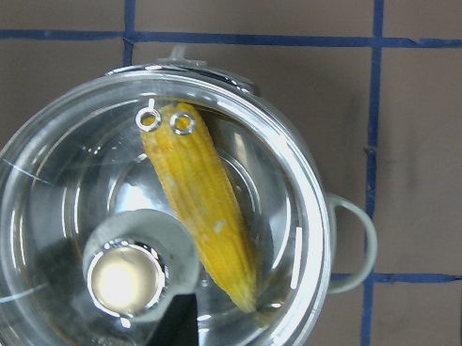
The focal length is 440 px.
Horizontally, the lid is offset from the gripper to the left.
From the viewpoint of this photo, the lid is 25.9 centimeters away.
